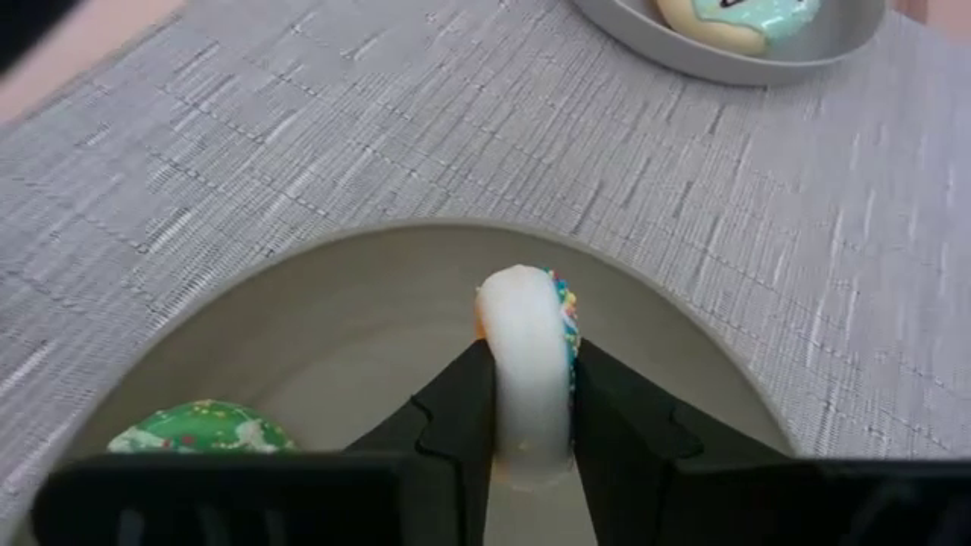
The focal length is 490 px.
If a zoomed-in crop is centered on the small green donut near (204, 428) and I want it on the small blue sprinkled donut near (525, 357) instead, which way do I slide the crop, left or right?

right

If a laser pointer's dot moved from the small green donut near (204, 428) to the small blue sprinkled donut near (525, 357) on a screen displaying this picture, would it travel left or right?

right

